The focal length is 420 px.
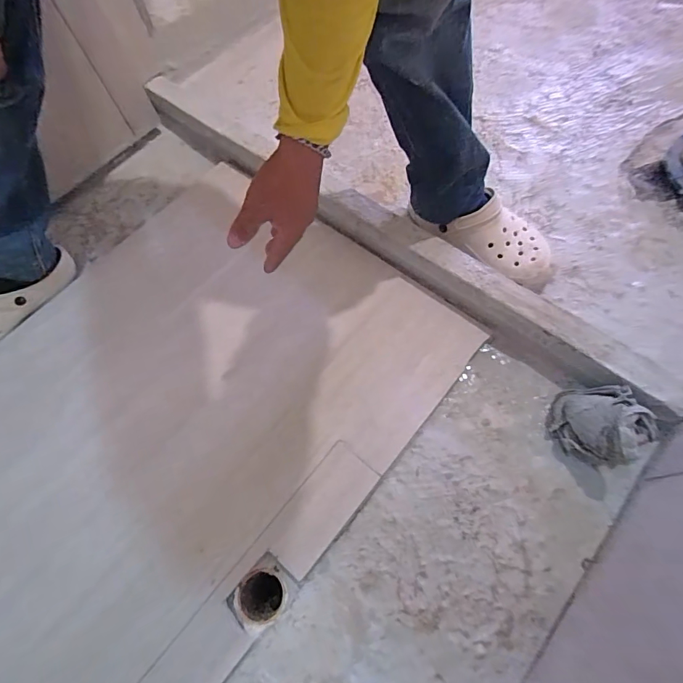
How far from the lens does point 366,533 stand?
0.536 metres

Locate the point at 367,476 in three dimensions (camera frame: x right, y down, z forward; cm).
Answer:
(3.4, 17.5, 54.8)

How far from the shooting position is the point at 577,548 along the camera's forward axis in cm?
51.2

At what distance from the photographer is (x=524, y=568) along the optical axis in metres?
0.499

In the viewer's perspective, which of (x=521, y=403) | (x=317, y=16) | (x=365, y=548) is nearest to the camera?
(x=317, y=16)

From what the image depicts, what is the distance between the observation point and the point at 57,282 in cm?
71.3

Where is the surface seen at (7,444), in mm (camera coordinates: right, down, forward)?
(-471, 145, 596)

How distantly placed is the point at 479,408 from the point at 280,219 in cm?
37.1

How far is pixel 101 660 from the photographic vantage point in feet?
1.586

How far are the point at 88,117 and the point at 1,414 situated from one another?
520 millimetres

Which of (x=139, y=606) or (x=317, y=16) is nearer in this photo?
(x=317, y=16)

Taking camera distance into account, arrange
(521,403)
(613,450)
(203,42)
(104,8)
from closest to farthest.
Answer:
(613,450)
(521,403)
(104,8)
(203,42)

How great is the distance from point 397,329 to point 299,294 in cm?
16.7

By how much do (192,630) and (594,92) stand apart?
1.135 meters

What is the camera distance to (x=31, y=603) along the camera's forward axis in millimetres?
512

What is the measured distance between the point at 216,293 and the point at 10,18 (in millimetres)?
384

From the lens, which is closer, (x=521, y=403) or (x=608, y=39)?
(x=521, y=403)

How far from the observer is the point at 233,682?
1.570ft

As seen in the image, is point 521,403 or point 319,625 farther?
point 521,403

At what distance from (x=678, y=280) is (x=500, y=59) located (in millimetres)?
623

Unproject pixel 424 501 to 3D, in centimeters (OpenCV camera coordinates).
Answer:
(10.6, 20.5, 54.2)

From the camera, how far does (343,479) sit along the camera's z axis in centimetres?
55.3

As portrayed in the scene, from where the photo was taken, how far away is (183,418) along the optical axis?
0.597 m
